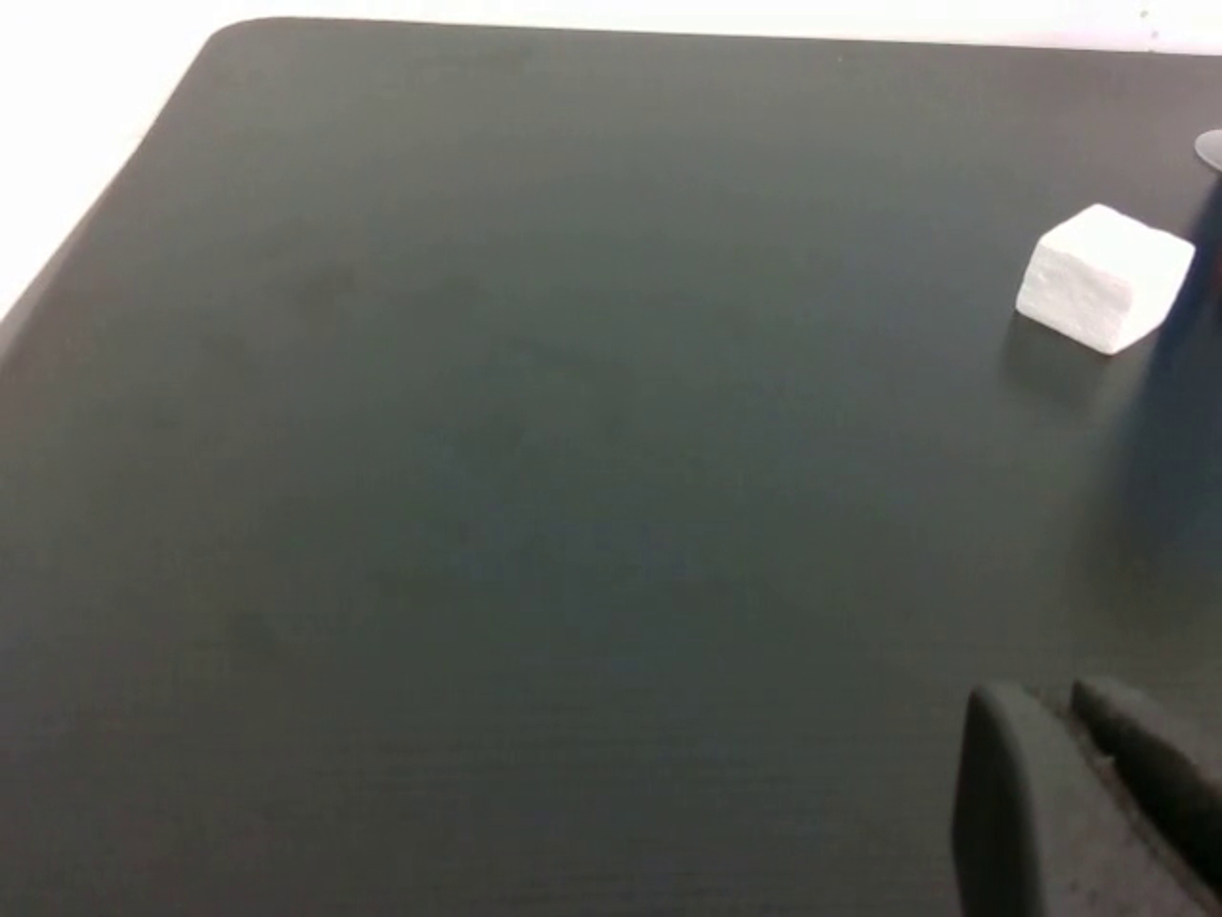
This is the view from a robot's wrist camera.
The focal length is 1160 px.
Input: With the gripper opened to 0.03m, will the white cube fit between the fingers? Return a boolean.
Output: False
Input: Depth estimate for the white cube, please. In m, please. A rough figure will do. Just the number.
Output: 0.35
